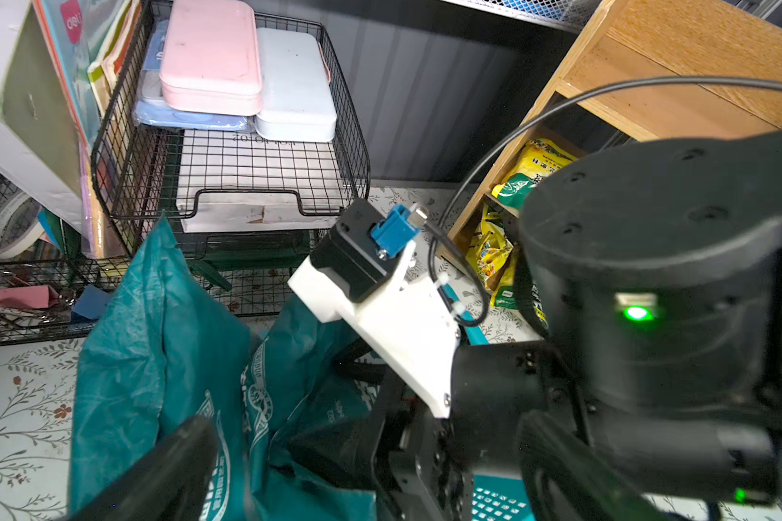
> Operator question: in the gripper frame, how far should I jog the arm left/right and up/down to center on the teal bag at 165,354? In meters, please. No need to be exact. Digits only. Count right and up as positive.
-0.11, -0.04
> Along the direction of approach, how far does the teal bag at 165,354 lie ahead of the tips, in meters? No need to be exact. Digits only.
0.07
